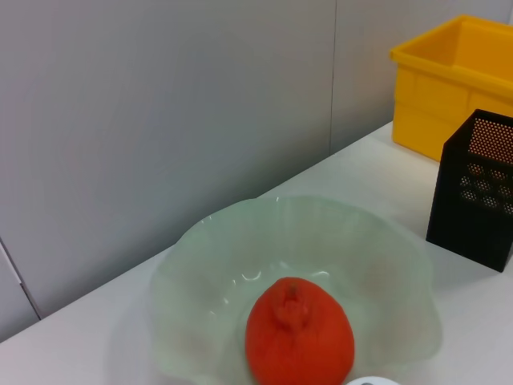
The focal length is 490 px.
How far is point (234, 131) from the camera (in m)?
0.520
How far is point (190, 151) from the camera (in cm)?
49.3
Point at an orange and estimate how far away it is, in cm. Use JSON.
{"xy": [299, 333], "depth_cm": 32.6}
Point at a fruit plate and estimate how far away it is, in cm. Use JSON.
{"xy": [200, 264], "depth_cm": 41.4}
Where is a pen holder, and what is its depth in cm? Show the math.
Location: (478, 188)
Edges: (466, 257), (492, 113)
Size in the image = sqrt((492 - 466)**2 + (257 - 113)**2) = 146 px
Physical size ~ 13.0 cm
Depth = focal length * physical size / size in the image = 490 * 13.0 / 146 = 43.6 cm
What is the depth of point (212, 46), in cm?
45.2
